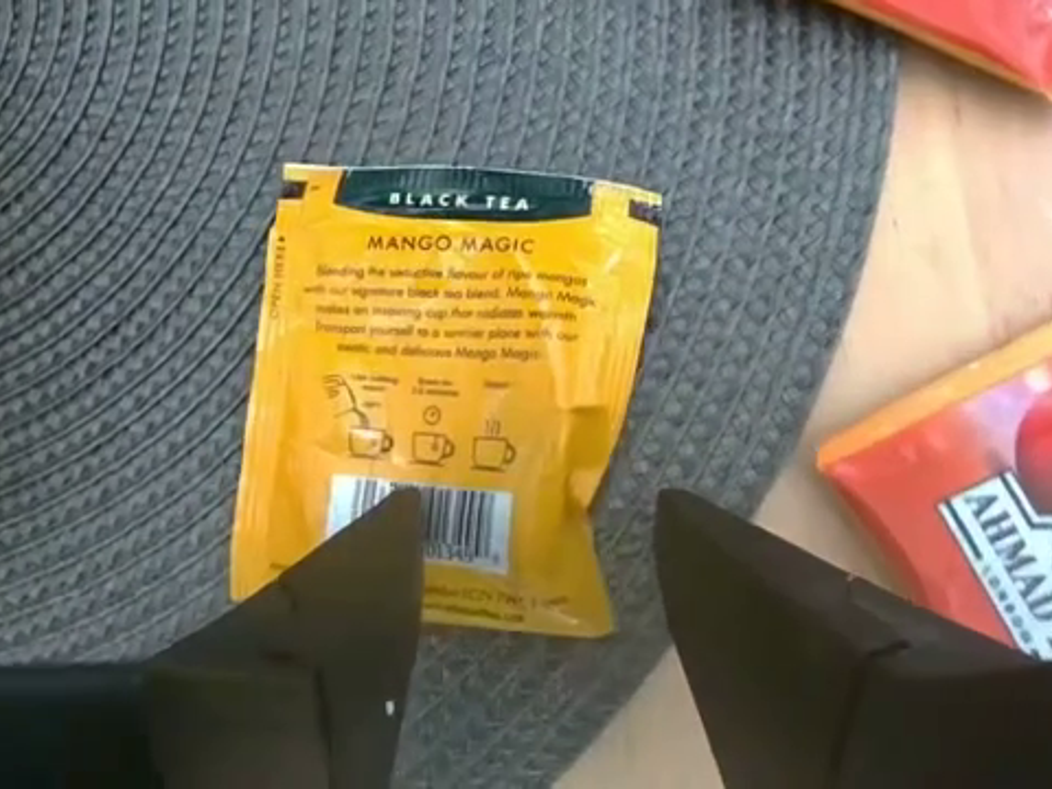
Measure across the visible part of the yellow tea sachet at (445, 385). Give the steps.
True span ≈ 6.2 cm
Edges: (425, 554), (472, 169)
Apparent span = sqrt((472 - 425)^2 + (554 - 169)^2) = 388 px
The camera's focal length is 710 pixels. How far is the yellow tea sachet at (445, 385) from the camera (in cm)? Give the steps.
Depth = focal length * true span / apparent span = 710 * 6.2 / 388 = 11.3 cm
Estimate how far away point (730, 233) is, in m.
0.11
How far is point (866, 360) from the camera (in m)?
0.11
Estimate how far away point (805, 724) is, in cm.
6.8
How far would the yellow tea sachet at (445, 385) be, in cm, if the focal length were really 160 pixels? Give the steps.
Depth = focal length * true span / apparent span = 160 * 6.2 / 388 = 2.6 cm
